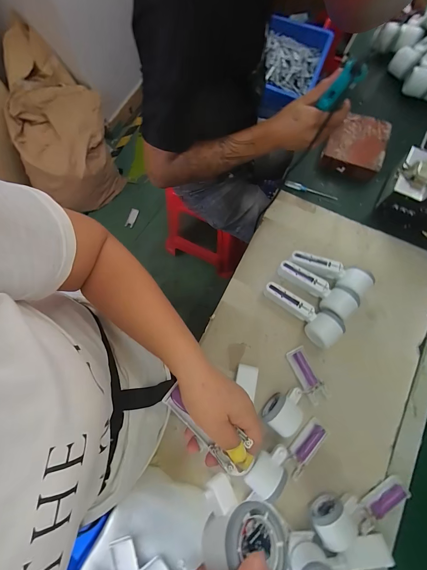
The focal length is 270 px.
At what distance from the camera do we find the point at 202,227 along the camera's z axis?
1.245 metres

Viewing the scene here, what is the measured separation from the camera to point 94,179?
122.6 cm

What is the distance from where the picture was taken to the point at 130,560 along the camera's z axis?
442 mm

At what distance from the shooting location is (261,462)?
454 millimetres

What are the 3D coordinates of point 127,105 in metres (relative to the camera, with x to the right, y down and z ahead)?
(-0.490, -1.025, 1.553)

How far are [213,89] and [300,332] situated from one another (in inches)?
19.79

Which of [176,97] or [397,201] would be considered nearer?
[176,97]

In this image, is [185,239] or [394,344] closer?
[394,344]

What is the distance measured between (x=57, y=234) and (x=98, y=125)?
123.1 cm

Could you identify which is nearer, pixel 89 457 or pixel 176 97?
pixel 89 457

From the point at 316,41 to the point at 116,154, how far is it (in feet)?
3.471

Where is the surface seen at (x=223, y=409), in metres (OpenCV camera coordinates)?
(0.010, 0.120, 0.262)

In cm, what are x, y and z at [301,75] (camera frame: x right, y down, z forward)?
(34.7, -82.1, 106.6)

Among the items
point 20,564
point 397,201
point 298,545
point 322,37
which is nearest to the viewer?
point 20,564

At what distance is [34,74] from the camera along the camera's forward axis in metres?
1.177

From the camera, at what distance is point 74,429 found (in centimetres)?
18.5

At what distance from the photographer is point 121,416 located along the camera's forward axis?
0.338 m

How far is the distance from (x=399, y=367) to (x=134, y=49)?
148.1 centimetres

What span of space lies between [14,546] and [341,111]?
62.7 cm

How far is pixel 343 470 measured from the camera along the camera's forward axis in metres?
0.483

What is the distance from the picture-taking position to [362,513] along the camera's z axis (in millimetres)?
457

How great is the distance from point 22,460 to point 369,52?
109.8 cm

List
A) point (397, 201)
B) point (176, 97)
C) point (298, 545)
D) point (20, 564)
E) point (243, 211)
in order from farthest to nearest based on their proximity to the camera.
point (243, 211) → point (397, 201) → point (176, 97) → point (298, 545) → point (20, 564)
